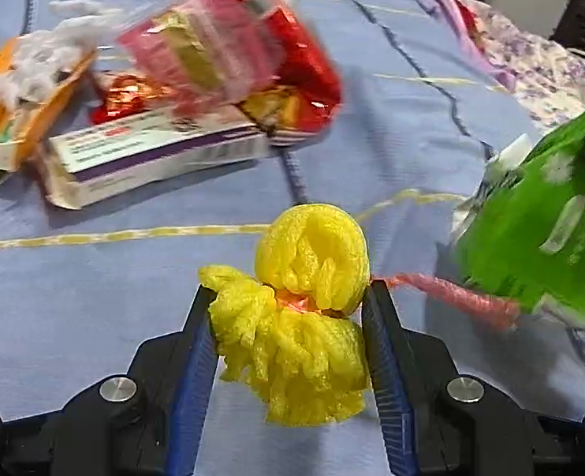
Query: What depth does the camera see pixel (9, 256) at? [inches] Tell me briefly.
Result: Relative to the camera, pixel (9, 256) sits at a depth of 7.4 inches.
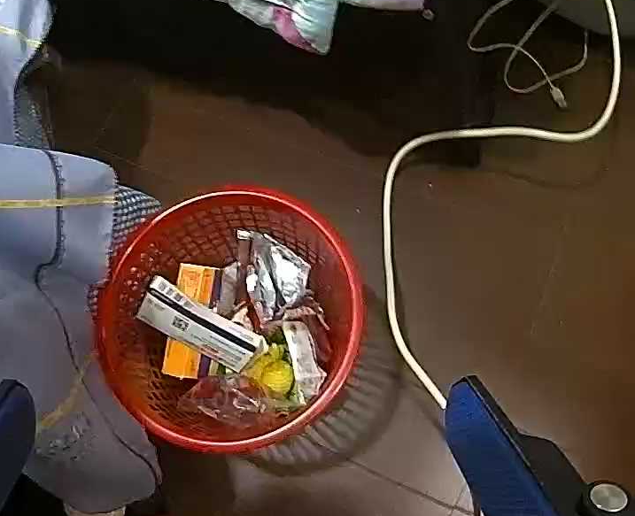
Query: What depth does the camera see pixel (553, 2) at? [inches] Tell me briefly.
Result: Relative to the camera, pixel (553, 2) sits at a depth of 24.0 inches.
